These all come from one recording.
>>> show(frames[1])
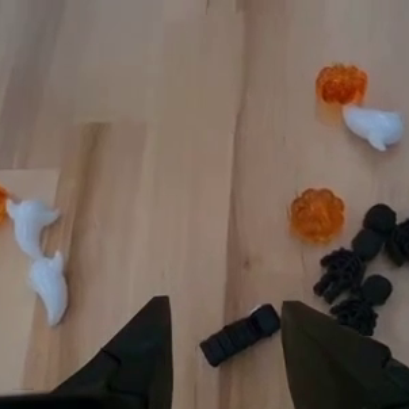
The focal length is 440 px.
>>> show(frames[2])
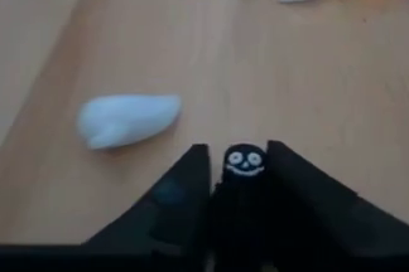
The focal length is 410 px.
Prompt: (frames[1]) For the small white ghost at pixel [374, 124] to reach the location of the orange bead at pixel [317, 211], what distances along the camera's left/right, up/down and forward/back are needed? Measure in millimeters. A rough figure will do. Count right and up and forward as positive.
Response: [-26, -39, -5]

